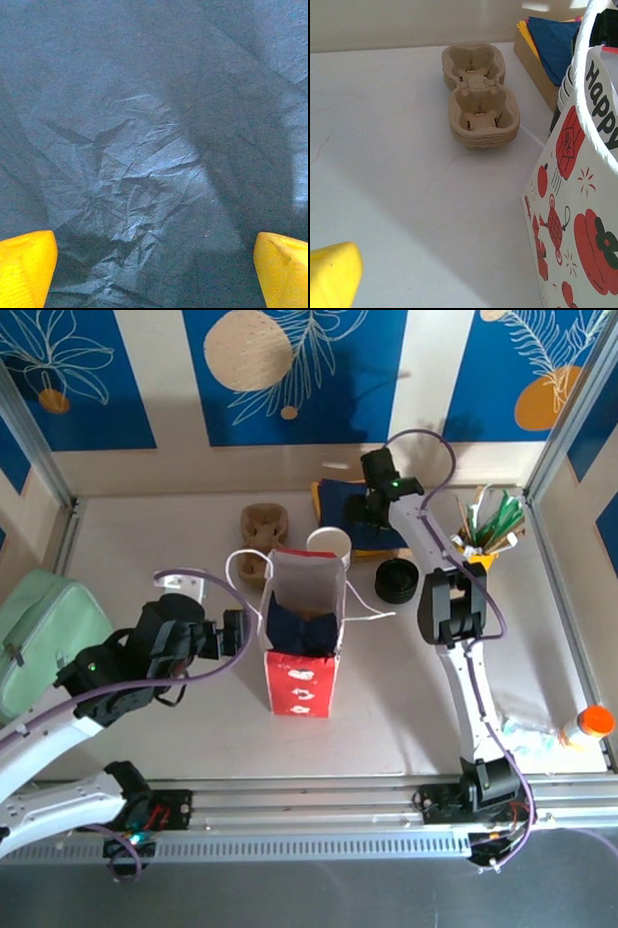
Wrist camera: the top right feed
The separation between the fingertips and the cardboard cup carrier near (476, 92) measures 13.8 in.
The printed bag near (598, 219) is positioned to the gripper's right.
